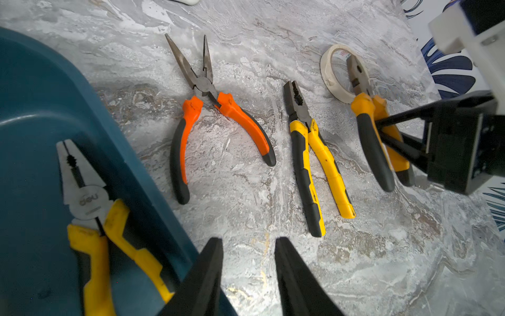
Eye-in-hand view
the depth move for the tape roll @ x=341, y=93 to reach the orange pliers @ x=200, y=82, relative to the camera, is closer
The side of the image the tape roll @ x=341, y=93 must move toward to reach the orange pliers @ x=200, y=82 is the left.
